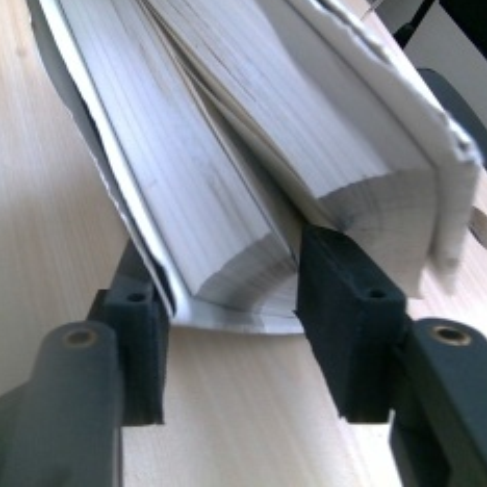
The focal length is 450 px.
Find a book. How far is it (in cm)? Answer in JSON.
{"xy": [261, 130], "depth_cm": 9.2}
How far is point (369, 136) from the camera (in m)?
0.087
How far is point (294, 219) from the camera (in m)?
0.104
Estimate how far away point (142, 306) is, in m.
0.076
